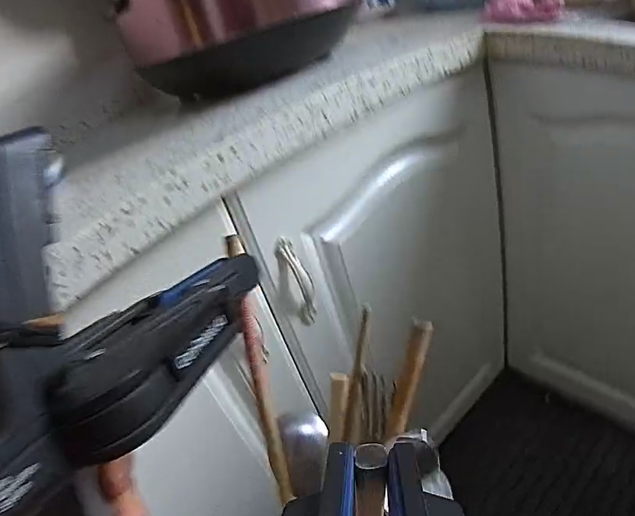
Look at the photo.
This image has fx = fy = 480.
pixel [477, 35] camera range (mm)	574
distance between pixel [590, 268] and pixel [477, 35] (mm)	403
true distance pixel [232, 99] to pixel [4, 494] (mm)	510
